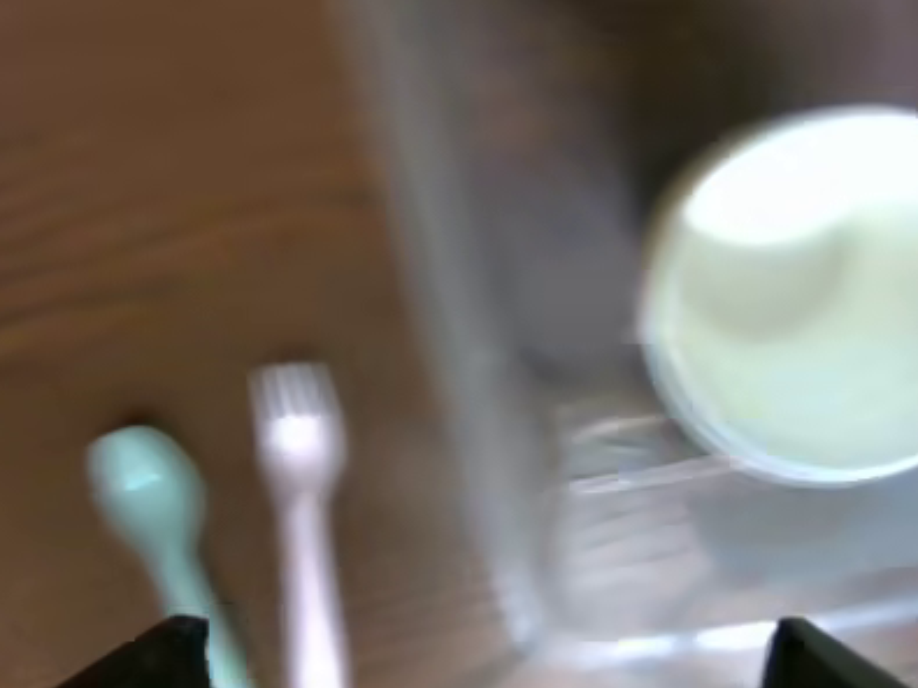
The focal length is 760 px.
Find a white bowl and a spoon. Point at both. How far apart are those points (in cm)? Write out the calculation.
White bowl: at (884, 217), depth ≈ 15.0 cm
Spoon: at (140, 470), depth ≈ 30.4 cm
Difference in the image plane ≈ 22.7 cm
Depth difference = 30.4 - 15.0 = 15.4 cm
Straight-line distance = √(difference in the image plane² + depth difference²) = √(22.7² + 15.4²) = 27.4 cm
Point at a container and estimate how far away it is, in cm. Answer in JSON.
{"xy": [549, 89], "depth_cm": 26.6}
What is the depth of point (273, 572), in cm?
32.1
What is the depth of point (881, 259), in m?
0.153
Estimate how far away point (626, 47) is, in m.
0.260
